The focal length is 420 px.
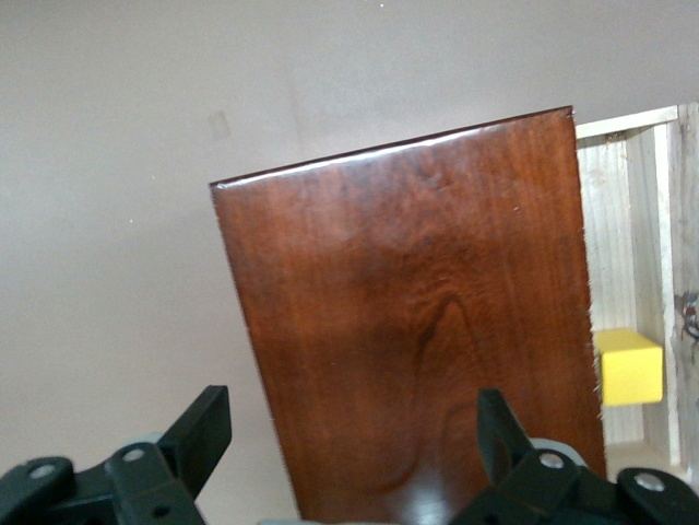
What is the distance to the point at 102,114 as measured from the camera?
0.50m

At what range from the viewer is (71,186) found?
1.715 ft

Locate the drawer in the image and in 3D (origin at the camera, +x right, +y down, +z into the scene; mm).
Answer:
(623, 219), at (314, -56, 487)

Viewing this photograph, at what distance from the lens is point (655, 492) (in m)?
0.09

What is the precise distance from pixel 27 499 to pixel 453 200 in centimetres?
26.5

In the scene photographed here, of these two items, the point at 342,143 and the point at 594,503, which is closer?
the point at 594,503

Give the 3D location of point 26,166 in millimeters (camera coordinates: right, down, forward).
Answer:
(-405, -125, 521)

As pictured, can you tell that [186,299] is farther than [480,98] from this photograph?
Yes

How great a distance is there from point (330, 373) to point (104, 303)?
1.260 feet

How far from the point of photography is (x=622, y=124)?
45.0 centimetres

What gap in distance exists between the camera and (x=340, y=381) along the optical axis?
12.96 inches

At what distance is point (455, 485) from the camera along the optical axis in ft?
1.13

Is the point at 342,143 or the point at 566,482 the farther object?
the point at 342,143

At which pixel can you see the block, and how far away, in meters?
(630, 366), 0.369 meters

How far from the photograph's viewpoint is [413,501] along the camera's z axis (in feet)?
1.15

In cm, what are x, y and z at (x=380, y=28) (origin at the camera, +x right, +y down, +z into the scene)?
(3.0, -26.1, 46.2)

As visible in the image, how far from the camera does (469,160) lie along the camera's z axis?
28.8 cm

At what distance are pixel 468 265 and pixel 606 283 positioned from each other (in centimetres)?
30.0

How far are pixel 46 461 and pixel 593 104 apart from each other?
545mm
